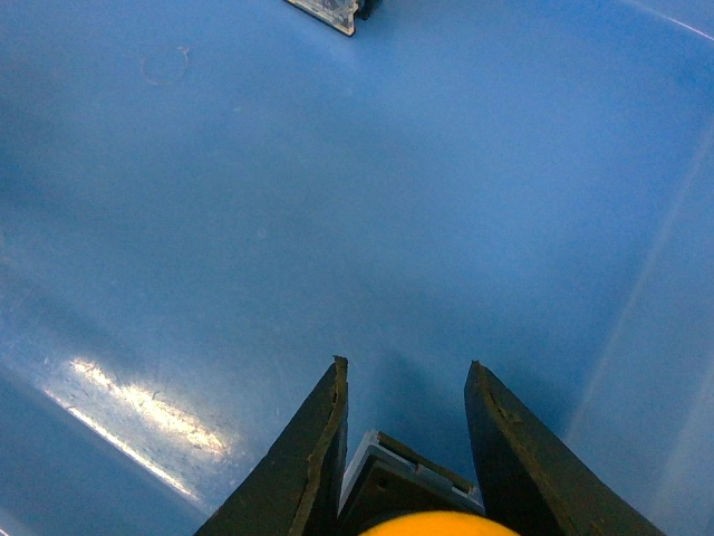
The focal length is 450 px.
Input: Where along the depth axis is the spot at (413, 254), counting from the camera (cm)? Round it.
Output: roughly 13 centimetres
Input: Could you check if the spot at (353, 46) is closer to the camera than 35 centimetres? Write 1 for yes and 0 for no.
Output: 1
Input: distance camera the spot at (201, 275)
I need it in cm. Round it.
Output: roughly 14 centimetres
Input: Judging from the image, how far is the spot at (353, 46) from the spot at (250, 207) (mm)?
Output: roughly 67 millimetres
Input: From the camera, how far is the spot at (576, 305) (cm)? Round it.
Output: roughly 13 centimetres
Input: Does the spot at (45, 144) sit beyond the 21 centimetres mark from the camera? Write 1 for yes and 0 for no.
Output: 0
